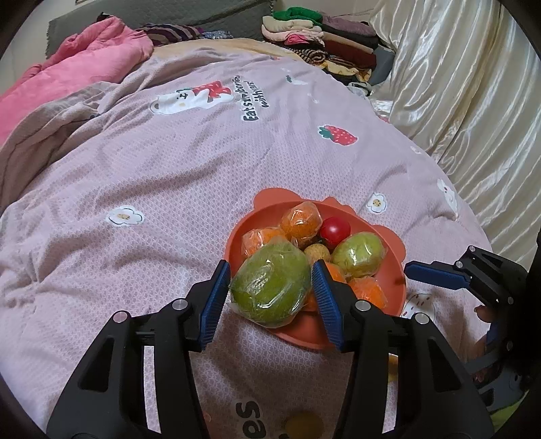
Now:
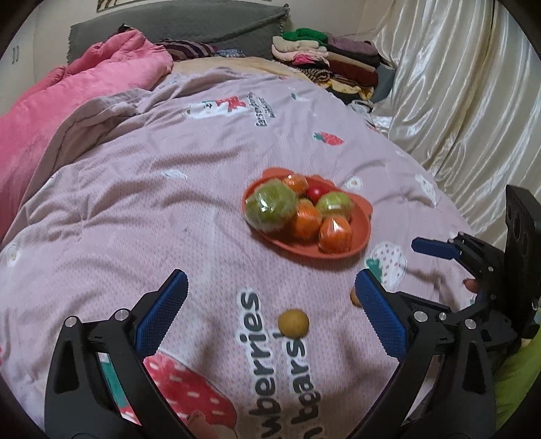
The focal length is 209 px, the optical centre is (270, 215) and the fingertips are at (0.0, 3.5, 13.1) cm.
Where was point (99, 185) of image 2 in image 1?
[41, 235]
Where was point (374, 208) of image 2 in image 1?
[405, 243]
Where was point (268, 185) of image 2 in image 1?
[267, 254]
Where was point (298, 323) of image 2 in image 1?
[310, 430]
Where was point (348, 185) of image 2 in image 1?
[370, 208]
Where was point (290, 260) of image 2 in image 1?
[299, 348]
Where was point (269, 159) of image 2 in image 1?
[263, 173]
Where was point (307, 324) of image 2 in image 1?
[320, 428]
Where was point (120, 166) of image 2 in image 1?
[60, 207]
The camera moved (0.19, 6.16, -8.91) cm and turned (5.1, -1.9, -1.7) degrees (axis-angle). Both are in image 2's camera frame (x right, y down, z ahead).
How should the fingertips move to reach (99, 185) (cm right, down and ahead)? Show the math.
Same point in image 1: (41, 235)
Lens distortion: too large to triangulate
Depth ≈ 19.3 cm
Right of the camera ≈ -21.4 cm
Down from the camera ≈ -3.8 cm
From the fingertips = (right, down, depth) - fingertips = (-21.4, -3.8, 19.3) - (0.0, 3.5, 13.1) = (-21.4, -7.3, 6.2) cm
Would closing now pinch that exact spot? no
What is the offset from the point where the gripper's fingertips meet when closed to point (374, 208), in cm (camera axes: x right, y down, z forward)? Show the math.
Same point in image 1: (405, 243)
Lens distortion: too large to triangulate
Depth ≈ 27.8 cm
Right of the camera ≈ 15.3 cm
Down from the camera ≈ -1.1 cm
From the fingertips = (right, down, depth) - fingertips = (15.3, -1.1, 27.8) - (0.0, 3.5, 13.1) = (15.3, -4.6, 14.7) cm
Would closing now pinch that exact spot? no
